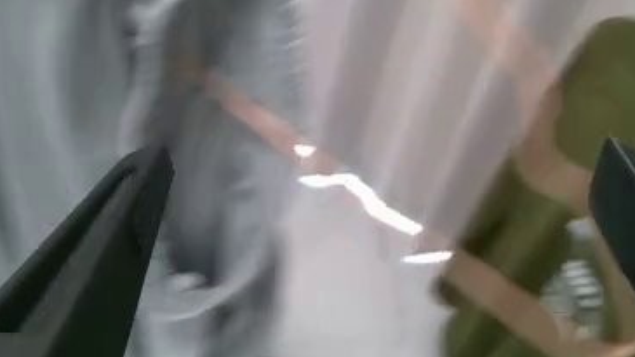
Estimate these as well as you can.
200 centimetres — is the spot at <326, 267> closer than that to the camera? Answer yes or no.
yes
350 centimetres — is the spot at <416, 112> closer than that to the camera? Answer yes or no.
yes
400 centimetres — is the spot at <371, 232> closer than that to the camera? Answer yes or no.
yes
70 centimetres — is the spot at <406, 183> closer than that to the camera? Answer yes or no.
no
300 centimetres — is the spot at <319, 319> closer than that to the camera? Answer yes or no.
yes
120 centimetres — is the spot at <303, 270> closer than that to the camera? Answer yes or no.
no
